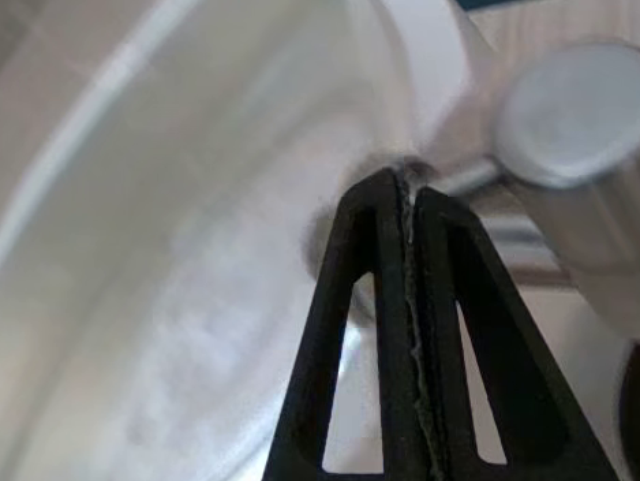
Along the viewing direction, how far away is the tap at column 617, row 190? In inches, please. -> In this image, the depth of the tap at column 617, row 190 is roughly 4.6 inches.
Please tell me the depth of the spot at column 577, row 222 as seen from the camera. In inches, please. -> The camera is separated from the spot at column 577, row 222 by 4.7 inches.
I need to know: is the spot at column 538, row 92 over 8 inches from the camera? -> No.
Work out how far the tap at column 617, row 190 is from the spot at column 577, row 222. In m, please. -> The distance from the tap at column 617, row 190 to the spot at column 577, row 222 is 0.007 metres.
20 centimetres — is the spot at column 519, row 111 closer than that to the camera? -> Yes.
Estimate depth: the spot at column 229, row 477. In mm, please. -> From where the picture was taken, the spot at column 229, row 477 is about 164 millimetres away.
